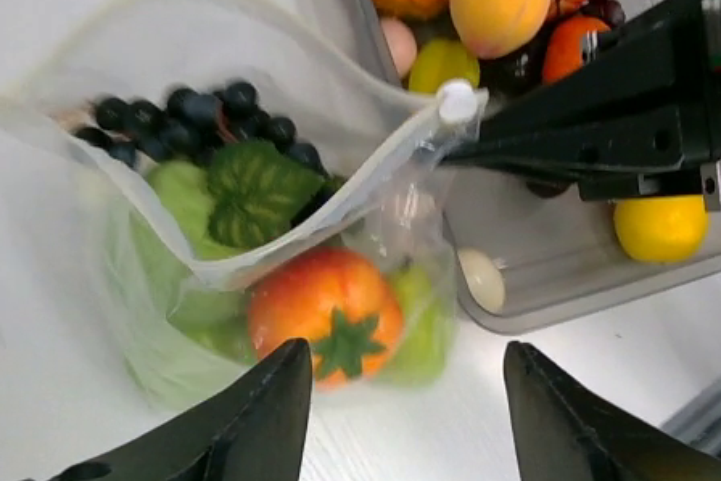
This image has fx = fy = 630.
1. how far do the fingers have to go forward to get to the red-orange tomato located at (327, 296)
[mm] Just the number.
115
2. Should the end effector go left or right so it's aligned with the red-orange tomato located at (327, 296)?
left
